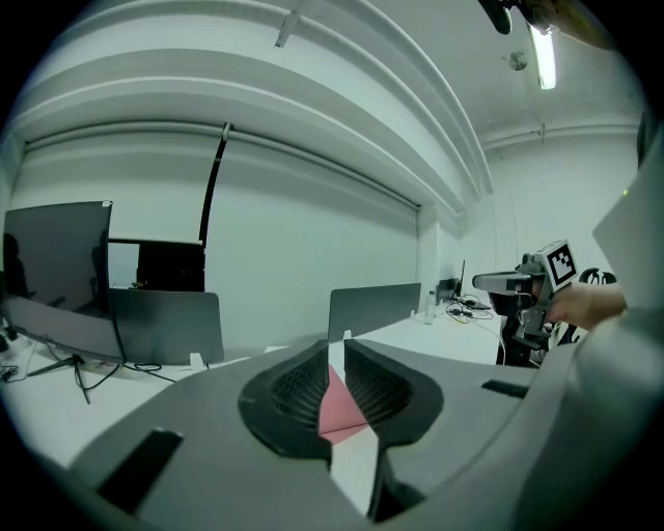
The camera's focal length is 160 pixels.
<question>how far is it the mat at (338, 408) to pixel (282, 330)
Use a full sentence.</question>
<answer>The mat at (338, 408) and pixel (282, 330) are 57cm apart.</answer>
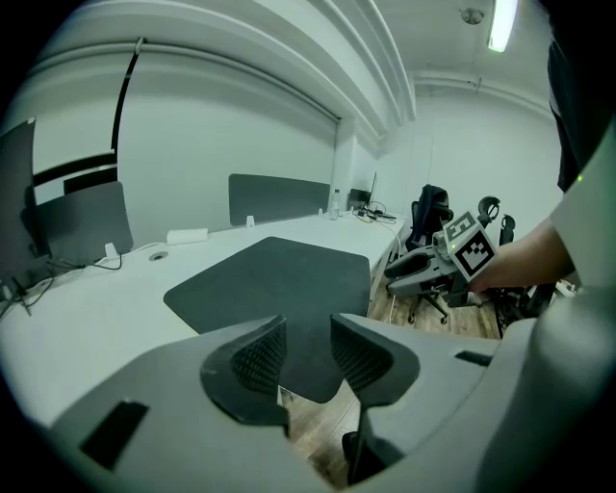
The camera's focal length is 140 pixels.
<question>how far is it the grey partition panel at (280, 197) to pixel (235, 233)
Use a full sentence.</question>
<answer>The grey partition panel at (280, 197) and pixel (235, 233) are 33cm apart.</answer>
